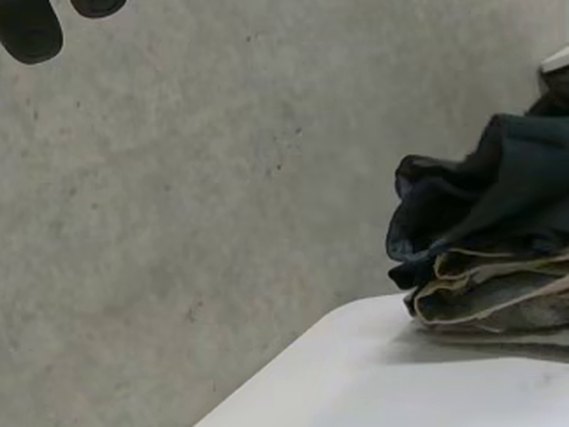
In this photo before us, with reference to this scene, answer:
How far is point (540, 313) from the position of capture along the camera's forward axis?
552 millimetres

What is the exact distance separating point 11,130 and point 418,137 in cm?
73.3

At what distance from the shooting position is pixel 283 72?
987 mm

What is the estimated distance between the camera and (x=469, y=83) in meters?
1.382

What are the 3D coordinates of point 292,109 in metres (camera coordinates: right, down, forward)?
(0.012, -0.148, 0.985)

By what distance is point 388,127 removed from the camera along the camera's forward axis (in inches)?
45.24

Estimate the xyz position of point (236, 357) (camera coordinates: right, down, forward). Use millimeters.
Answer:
(-57, 172, 825)

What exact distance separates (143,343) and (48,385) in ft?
0.369

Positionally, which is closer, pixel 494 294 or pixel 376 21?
pixel 494 294

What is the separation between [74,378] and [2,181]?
0.663 feet

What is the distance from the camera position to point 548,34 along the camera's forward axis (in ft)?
5.780

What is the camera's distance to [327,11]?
1.088m

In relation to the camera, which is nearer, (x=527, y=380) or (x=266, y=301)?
(x=527, y=380)

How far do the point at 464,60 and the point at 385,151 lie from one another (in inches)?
15.24

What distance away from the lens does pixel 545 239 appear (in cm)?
56.6

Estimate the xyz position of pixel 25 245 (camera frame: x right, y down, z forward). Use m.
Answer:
(-0.248, 0.030, 0.668)

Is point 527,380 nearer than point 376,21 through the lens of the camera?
Yes

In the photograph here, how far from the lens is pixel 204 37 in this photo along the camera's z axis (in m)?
0.890

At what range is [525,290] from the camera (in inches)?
22.18

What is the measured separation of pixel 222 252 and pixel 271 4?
0.384m

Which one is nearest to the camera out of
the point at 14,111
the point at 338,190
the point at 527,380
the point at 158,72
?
the point at 527,380

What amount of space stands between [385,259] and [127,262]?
466mm

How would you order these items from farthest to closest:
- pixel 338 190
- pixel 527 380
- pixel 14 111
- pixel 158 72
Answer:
pixel 338 190
pixel 158 72
pixel 14 111
pixel 527 380
